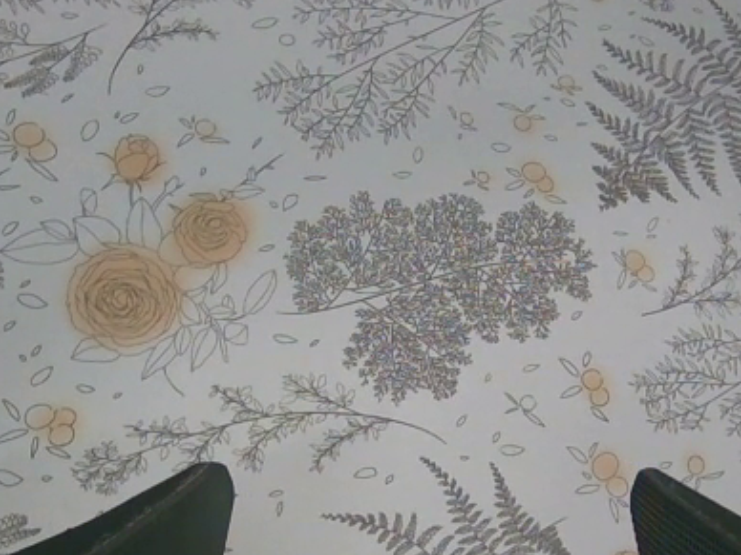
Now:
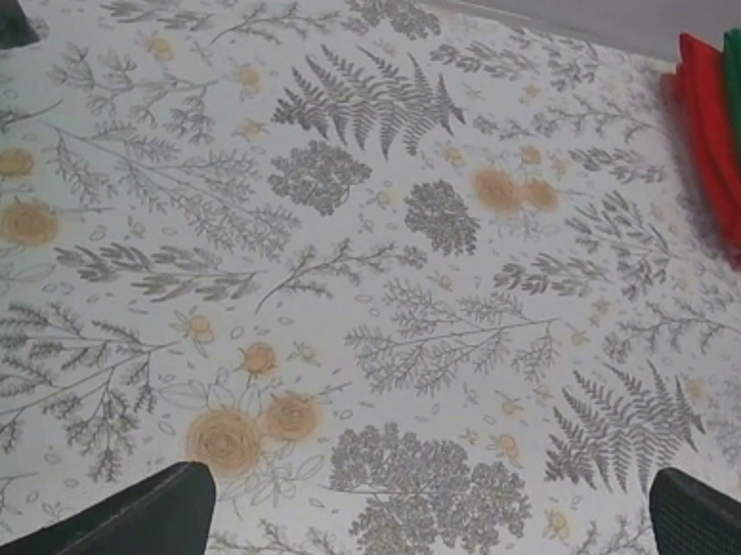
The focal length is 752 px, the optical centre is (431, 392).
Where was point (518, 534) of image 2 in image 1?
[583, 296]
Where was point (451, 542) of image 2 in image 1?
[493, 335]
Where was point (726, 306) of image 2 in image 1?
out of view
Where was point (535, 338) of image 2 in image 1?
[535, 10]
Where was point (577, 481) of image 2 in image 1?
[647, 198]
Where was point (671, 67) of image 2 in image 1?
out of view
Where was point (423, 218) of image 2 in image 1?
out of view
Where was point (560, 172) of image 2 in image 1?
out of view
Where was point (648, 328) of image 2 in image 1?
out of view
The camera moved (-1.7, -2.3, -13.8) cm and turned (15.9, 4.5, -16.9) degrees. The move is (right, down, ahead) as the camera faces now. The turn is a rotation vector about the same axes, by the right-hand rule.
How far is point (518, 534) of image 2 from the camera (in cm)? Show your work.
Match in image 1: (583, 296)
Lens distortion: small
Without the rotation = (583, 296) rotated by (-15.9, -4.5, 16.9) degrees = (515, 543)
Shift in y = 543 - 534 = 9 px, too small to triangulate
Depth by eye ≈ 46.1 cm
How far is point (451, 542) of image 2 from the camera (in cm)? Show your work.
Match in image 1: (493, 335)
Lens distortion: small
Without the rotation = (493, 335) rotated by (-15.9, -4.5, 16.9) degrees = (418, 555)
Shift in x = 418 - 451 = -33 px
Pixels from centre = 418 - 431 = -13 px
Depth = (focal length * move right - pixels from centre * move ahead) / shift = (752 * (-1.7) - (-13) * (-13.8)) / (-33) = (-1278.4 - 179.4) / (-33) = -1457.8 / (-33) = 44.2 cm
